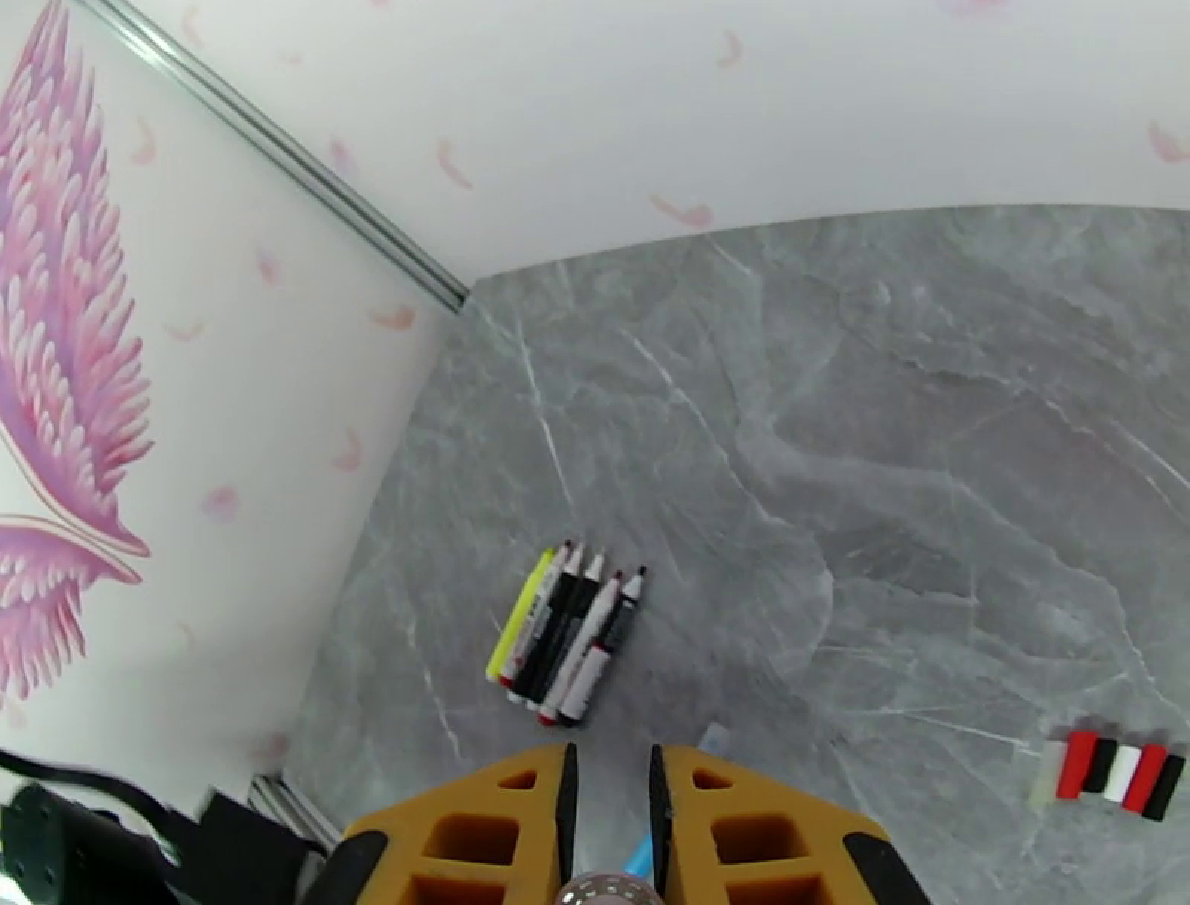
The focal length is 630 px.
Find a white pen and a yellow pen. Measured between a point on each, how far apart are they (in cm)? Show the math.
White pen: at (601, 608), depth ≈ 45.7 cm
Yellow pen: at (518, 614), depth ≈ 49.8 cm
Gap in the image plane ≈ 7.0 cm
Depth gap = 49.8 − 45.7 = 4.1 cm
Total distance = √(gap in the image plane² + depth gap²) = √(7.0² + 4.1²) = 8.1 cm
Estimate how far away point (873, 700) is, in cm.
32.9
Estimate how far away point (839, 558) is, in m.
0.384
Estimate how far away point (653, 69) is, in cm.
43.3
